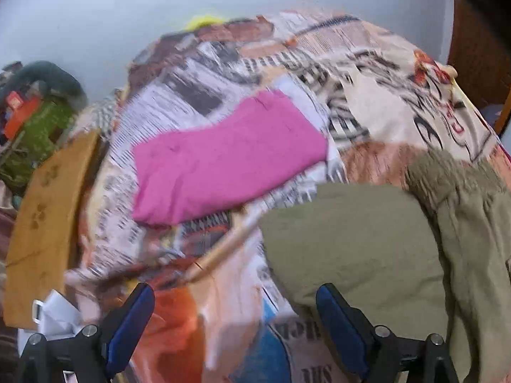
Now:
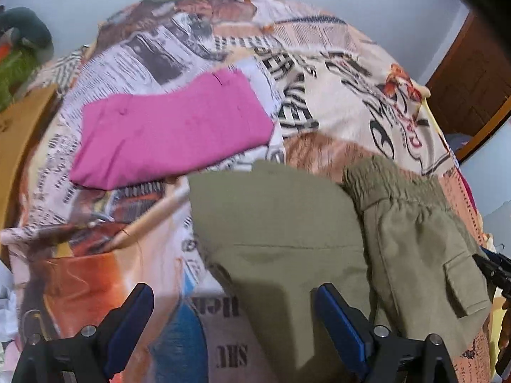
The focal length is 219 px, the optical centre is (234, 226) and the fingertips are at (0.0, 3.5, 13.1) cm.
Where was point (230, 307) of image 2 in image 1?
[314, 329]
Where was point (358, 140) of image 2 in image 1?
[407, 139]
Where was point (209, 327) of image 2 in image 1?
[293, 351]
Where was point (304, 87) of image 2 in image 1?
[345, 96]
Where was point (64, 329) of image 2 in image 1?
[140, 364]
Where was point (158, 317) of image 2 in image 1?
[237, 344]
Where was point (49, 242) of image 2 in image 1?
[118, 280]
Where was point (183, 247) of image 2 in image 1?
[259, 275]
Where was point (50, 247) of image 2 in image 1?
[119, 285]
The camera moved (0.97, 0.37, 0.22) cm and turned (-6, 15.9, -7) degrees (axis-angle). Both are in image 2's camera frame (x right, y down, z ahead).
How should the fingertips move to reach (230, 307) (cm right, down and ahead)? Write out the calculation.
Same point in image 1: (314, 329)
Lens distortion: too large to triangulate
Depth ~ 14.1 cm
Right of the camera ~ -0.3 cm
Down from the camera ~ 5.4 cm
From the fingertips = (right, down, depth) - fingertips = (-0.3, 5.4, 14.1) - (0.0, 3.5, 13.1) = (-0.3, 1.9, 1.0) cm
Between the fingers? no
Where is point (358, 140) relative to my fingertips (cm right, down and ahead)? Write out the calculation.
Same point in image 1: (407, 139)
Lens distortion: too large to triangulate
Depth ~ 20.5 cm
Right of the camera ~ 14.0 cm
Down from the camera ~ -9.8 cm
From the fingertips = (right, down, depth) - fingertips = (14.0, -9.8, 20.5) - (0.0, 3.5, 13.1) = (14.0, -13.3, 7.4) cm
Between the fingers? no
